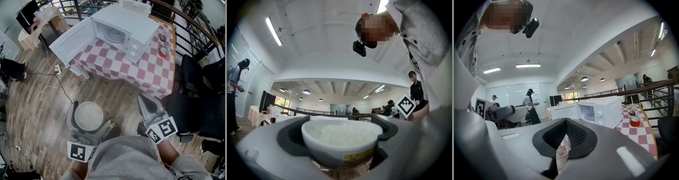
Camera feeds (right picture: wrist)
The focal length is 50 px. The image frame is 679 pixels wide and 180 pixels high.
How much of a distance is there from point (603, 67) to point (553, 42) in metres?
5.500

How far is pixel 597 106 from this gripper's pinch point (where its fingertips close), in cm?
33.0

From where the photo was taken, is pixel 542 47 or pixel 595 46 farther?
pixel 542 47

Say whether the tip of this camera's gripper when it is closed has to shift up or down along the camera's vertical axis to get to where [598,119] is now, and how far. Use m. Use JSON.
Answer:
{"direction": "down", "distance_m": 0.156}

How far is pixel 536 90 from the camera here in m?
3.230

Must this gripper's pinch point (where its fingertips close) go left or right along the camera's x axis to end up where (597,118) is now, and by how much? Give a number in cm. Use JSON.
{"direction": "right", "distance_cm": 23.4}

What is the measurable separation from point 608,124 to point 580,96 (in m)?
7.138

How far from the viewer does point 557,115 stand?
0.605 meters

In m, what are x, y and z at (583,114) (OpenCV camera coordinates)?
(0.219, 0.314, 0.654)

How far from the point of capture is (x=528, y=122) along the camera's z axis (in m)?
2.242

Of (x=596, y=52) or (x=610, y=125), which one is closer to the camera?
(x=610, y=125)

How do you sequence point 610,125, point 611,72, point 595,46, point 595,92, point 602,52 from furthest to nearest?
1. point 595,92
2. point 611,72
3. point 602,52
4. point 595,46
5. point 610,125

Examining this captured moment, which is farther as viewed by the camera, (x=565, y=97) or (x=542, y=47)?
(x=565, y=97)

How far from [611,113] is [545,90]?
3694mm

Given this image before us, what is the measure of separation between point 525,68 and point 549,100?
279.5 centimetres

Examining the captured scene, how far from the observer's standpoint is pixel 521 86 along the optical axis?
9.089 feet

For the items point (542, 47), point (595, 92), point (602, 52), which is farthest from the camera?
point (595, 92)

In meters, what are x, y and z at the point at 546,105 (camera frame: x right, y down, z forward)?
(-1.384, 0.968, 3.422)

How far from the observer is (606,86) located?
5.456 metres

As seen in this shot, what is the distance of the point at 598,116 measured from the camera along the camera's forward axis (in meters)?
0.313

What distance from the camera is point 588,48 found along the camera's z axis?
3.992ft

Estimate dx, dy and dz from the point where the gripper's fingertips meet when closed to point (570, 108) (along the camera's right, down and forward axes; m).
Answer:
(0.057, 0.166, 0.558)

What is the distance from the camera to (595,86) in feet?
21.705

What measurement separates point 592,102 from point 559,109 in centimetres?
38.6

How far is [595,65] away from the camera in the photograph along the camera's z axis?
4568 mm

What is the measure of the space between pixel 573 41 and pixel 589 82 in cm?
622.7

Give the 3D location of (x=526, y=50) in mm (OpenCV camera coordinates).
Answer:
(-2058, -2073, 1922)
